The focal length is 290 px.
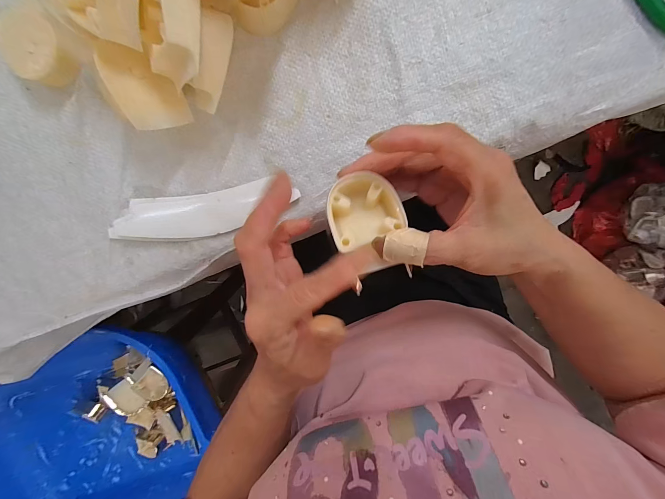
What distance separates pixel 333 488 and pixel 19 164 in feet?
1.229

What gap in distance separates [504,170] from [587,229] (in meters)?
1.017

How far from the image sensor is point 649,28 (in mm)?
218

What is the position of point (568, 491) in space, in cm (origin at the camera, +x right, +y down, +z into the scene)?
(12.3, 12.5, 14.9)

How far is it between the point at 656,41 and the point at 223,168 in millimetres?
358

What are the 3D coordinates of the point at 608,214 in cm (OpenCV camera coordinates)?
(81.1, -10.3, 84.1)

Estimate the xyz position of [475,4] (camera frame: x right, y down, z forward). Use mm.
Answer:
(114, -194, 227)

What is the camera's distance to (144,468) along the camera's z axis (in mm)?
605

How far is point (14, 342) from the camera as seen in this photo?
0.904ft

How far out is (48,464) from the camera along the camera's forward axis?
600mm

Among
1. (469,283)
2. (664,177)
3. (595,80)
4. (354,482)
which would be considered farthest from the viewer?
(664,177)

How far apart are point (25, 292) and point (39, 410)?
545 millimetres

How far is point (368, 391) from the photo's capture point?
0.768 ft

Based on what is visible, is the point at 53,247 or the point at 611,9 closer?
the point at 611,9

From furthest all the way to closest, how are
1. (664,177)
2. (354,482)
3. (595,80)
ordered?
(664,177)
(595,80)
(354,482)

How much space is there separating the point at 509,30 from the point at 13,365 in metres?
0.568

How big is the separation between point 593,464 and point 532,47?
11.34 inches

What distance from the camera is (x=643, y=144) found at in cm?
86.9

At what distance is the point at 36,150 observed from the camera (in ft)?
0.847

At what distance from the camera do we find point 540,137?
0.246m

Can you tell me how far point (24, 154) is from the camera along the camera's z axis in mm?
259

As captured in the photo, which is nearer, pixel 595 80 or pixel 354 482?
pixel 354 482

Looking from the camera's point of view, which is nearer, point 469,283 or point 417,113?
point 417,113
